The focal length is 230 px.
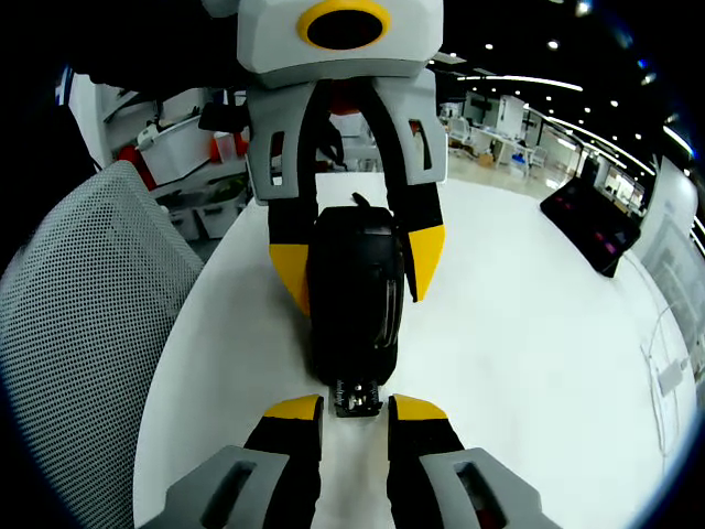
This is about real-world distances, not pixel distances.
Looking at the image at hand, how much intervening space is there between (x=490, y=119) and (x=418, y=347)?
568.3cm

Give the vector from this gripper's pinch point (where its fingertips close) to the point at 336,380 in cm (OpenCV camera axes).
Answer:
(-1.4, -0.4, 0.0)

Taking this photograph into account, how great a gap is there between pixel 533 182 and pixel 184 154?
14.963ft

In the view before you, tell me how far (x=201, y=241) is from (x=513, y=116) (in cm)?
582.9

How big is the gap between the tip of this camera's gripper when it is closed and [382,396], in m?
0.019

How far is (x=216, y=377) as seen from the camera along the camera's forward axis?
0.134 metres

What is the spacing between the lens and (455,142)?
3448 mm

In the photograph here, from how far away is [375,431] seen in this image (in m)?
0.116

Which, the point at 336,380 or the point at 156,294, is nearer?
the point at 336,380

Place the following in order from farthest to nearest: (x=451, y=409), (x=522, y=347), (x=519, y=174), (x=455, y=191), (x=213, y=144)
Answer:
(x=519, y=174) > (x=213, y=144) > (x=455, y=191) > (x=522, y=347) > (x=451, y=409)

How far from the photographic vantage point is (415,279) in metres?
0.130

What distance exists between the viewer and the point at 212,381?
13.1cm

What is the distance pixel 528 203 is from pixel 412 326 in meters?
0.455

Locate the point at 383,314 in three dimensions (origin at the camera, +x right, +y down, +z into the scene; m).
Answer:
(0.013, 0.016, 0.104)

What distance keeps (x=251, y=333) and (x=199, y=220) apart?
4.866 feet

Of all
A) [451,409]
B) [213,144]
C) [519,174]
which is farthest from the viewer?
[519,174]

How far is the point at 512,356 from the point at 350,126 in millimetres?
1082

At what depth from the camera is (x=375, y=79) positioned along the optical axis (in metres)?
0.081

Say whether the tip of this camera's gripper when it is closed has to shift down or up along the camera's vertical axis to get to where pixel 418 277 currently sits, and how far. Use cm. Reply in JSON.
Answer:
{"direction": "up", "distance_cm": 6.4}

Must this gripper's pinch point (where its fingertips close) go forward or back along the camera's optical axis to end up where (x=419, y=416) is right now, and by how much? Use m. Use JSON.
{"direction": "back", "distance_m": 0.045}

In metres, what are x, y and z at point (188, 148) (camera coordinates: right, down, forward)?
(-0.738, -0.589, 0.720)

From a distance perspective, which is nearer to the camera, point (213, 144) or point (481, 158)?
point (213, 144)

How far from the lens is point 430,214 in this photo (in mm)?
115

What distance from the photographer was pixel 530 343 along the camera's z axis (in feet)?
0.507

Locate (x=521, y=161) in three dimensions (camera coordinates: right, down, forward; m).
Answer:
(3.161, -2.248, 3.140)

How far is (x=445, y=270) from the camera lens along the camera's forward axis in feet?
0.713

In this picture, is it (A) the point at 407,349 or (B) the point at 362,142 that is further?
(B) the point at 362,142
